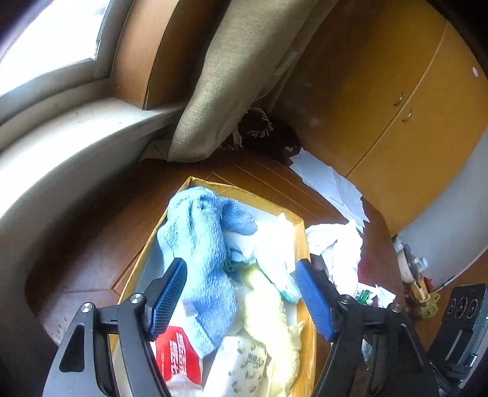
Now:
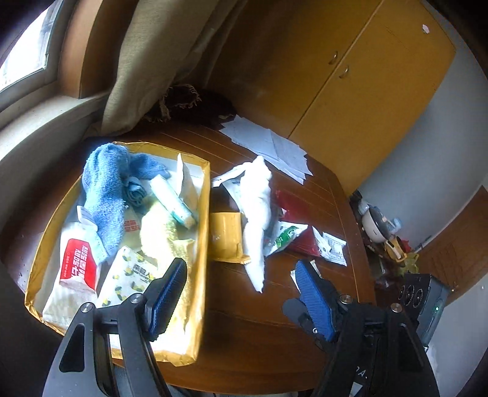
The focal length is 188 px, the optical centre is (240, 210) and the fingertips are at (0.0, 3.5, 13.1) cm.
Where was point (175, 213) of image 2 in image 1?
[287, 292]
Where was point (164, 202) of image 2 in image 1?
[271, 276]
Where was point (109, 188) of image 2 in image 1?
[214, 265]
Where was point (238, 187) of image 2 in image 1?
[331, 252]
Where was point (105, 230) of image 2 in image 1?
[209, 316]
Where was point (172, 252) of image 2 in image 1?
[290, 340]
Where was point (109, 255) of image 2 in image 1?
[216, 346]
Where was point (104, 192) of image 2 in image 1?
[208, 270]
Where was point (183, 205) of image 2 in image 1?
[295, 283]
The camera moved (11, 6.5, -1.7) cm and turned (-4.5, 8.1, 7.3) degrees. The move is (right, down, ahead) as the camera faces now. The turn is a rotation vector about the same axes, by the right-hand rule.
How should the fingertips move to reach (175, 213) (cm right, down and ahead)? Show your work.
In image 1: (287, 292)
Lens distortion: too large to triangulate
Depth ≈ 21.3 cm
Right of the camera ≈ -7.7 cm
Down from the camera ≈ 0.3 cm
Offset = (right, down, depth) - fingertips = (-7.7, 0.3, 21.3) - (0.0, 3.5, 13.1) = (-7.7, -3.2, 8.2) cm
Is that point where the fingertips would close? no
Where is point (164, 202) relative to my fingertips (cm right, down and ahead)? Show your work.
In image 1: (271, 276)
Lens distortion: too large to triangulate
Depth ≈ 21.7 cm
Right of the camera ≈ -9.4 cm
Down from the camera ≈ -1.1 cm
Offset = (right, down, depth) - fingertips = (-9.4, -1.1, 21.7) - (0.0, 3.5, 13.1) = (-9.4, -4.6, 8.6) cm
Is that point where the fingertips would close? no
